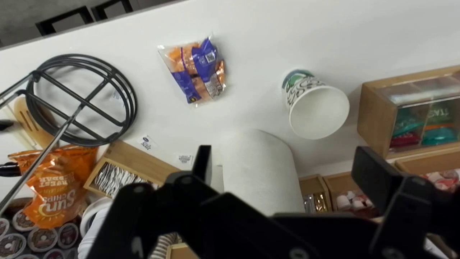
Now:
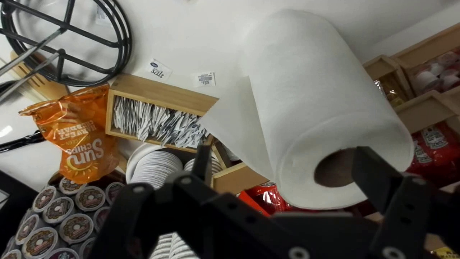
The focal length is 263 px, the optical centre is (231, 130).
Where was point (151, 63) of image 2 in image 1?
[143, 137]
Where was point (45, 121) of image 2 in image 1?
[31, 168]
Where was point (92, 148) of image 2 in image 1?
[66, 197]
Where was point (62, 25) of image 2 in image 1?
[83, 101]
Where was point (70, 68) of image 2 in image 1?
[70, 126]
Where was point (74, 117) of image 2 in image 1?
[60, 169]
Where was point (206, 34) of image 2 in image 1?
[196, 129]
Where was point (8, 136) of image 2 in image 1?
out of view
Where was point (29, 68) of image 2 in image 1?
[30, 117]
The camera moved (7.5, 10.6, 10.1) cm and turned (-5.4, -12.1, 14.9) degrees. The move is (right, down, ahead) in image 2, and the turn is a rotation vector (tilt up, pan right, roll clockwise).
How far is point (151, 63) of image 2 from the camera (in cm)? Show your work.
In image 1: (143, 137)
Lens distortion: small
With the camera's turn undone = (143, 137) rotated by (5.4, 12.1, -14.9) degrees = (202, 127)
Shift in y = 127 - 63 = 64 px
Pixels from centre = 127 - 130 = -3 px
Depth = (focal length · move down - pixels from centre · move ahead) / shift = (263 · 10.6 - (-3) · 10.1) / 64 = (2787.8 - (-30.3)) / 64 = 2818.1 / 64 = 44.0 cm
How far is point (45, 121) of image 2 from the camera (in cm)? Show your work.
In image 1: (31, 168)
Lens distortion: small
With the camera's turn undone = (31, 168) rotated by (5.4, 12.1, -14.9) degrees = (120, 177)
Shift in x = 120 - 45 = 75 px
Pixels from centre = 120 - 231 = -111 px
Depth = (focal length · move right - pixels from centre · move ahead) / shift = (263 · 7.5 - (-111) · 10.1) / 75 = (1972.5 - (-1121.1)) / 75 = 3093.6 / 75 = 41.2 cm
